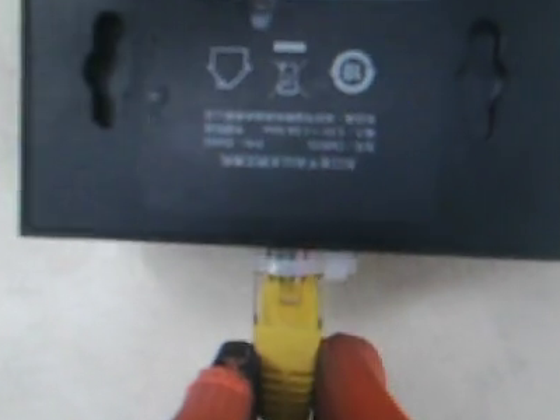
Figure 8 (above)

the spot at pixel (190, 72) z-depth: 97 millimeters
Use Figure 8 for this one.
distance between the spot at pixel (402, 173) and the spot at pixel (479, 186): 11 millimeters
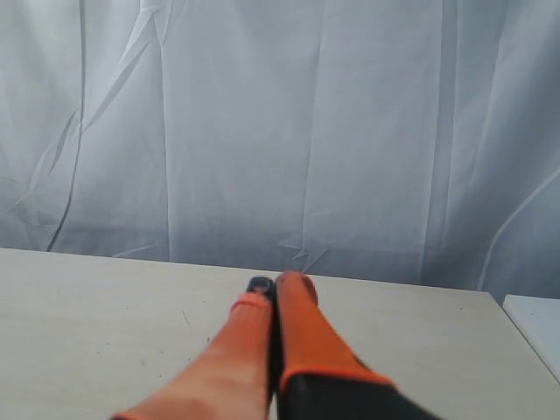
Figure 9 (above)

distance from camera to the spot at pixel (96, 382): 485 millimeters
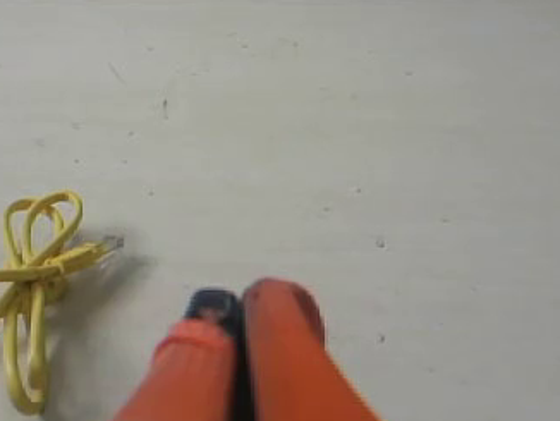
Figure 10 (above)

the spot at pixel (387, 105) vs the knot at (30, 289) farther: the spot at pixel (387, 105)
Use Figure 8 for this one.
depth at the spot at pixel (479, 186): 96 millimeters
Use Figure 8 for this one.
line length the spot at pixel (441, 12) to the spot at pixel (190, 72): 35 millimeters
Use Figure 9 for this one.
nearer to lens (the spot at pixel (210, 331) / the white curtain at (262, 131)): the spot at pixel (210, 331)
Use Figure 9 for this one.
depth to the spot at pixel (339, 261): 803 millimeters
